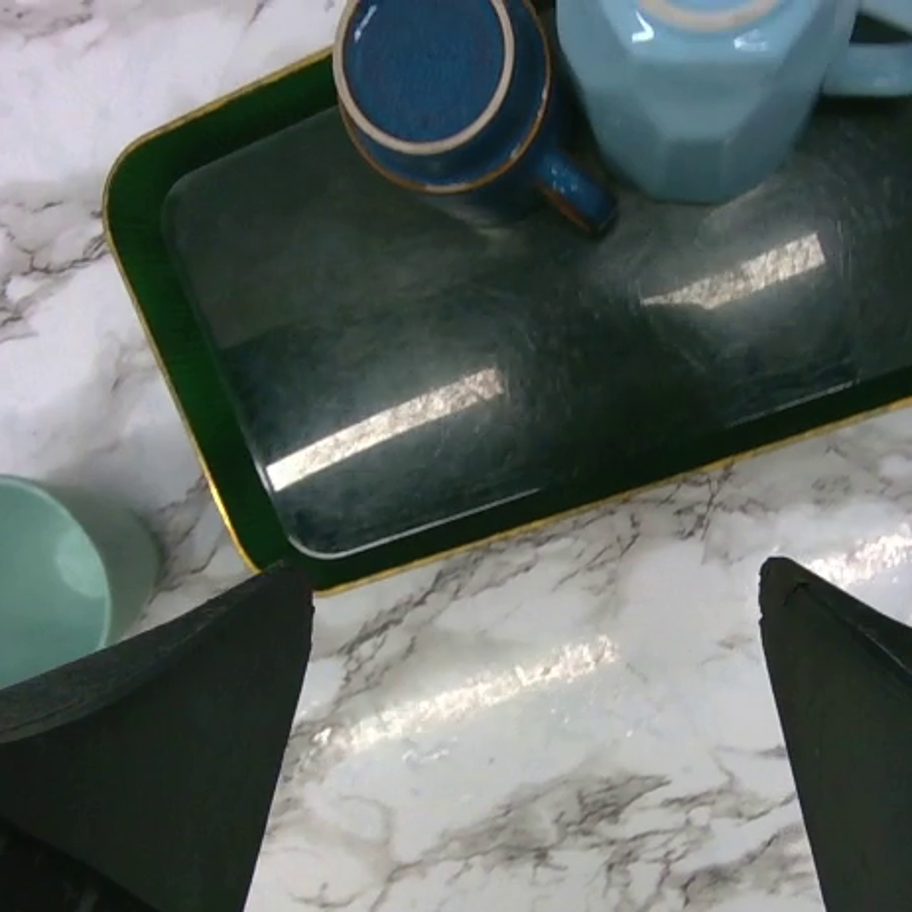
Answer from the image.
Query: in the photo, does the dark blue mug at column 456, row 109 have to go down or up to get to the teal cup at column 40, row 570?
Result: Down.
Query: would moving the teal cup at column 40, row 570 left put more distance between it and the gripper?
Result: Yes.
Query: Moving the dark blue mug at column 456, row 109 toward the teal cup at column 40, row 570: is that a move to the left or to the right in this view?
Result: Left.
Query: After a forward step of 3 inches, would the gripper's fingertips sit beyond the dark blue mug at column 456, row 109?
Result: No.
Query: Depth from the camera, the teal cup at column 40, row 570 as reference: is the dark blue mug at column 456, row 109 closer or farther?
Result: Closer.
